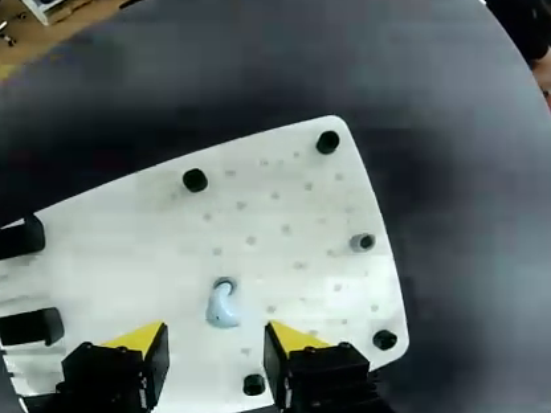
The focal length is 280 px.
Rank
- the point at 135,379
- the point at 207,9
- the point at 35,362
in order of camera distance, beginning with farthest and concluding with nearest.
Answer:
the point at 207,9 → the point at 35,362 → the point at 135,379

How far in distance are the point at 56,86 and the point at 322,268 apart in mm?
255

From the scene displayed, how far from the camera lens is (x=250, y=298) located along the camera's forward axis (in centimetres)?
14.7

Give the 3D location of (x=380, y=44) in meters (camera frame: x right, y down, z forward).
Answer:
(0.096, -0.138, 0.199)

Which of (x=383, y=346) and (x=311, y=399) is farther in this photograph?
(x=383, y=346)

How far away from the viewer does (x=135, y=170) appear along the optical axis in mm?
162

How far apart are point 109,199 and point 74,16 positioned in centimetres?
178.5

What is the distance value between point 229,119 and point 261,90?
0.03 metres

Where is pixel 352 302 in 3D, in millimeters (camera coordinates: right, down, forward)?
(46, 54, 152)

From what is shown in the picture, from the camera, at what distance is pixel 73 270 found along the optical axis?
14.0cm

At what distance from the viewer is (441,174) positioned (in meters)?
0.18

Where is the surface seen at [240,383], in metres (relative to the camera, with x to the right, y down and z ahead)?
(-0.016, 0.101, 0.137)

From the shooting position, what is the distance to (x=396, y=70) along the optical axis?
0.20m

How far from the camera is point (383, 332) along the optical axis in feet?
0.48

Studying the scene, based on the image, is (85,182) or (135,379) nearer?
(135,379)

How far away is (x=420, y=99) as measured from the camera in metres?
0.19

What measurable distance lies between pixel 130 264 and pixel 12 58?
77.70 inches

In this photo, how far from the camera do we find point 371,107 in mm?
184

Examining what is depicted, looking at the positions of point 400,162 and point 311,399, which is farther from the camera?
point 400,162

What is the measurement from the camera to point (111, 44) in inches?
7.19

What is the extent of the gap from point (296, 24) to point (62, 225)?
0.761 feet

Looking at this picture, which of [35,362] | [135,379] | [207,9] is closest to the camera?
[135,379]

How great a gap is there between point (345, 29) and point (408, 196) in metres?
0.14
